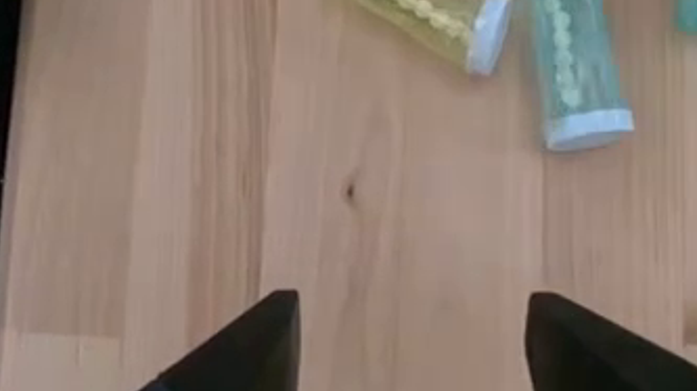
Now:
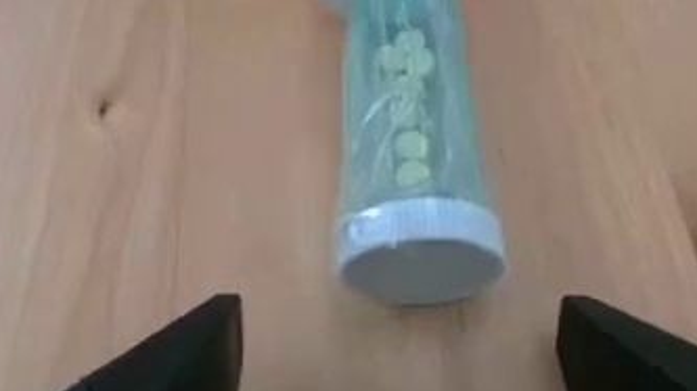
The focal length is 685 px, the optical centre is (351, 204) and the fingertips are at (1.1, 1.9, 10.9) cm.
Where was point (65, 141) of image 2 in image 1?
[327, 212]
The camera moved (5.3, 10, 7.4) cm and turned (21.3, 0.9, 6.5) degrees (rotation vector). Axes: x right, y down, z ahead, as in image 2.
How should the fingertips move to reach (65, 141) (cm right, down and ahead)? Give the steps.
Match in image 1: (327, 212)
Lens distortion: small
Corrected for the turn = (327, 212) rotated by (-21.3, -0.9, -6.5) degrees = (330, 484)
Shift in y = 484 - 141 = 343 px
Pixels from centre = 484 - 204 = 280 px
Depth = (focal length · move down - pixels from centre · move ahead) / shift = (685 · 10 - 280 · 7.4) / 343 = (6850 - 2072) / 343 = 4778 / 343 = 13.9 cm
Right of the camera = (x - centre x) · depth / focal length = (65 - 351) · 13.9 / 685 = -5.8 cm
Down from the camera = (y - centre y) · depth / focal length = (141 - 204) · 13.9 / 685 = -1.3 cm
Offset = (right, down, depth) - fingertips = (-5.8, -1.3, 13.9) - (1.1, 1.9, 10.9) = (-6.9, -3.2, 3.0) cm
If I closed now, would that point be between the fingertips? no
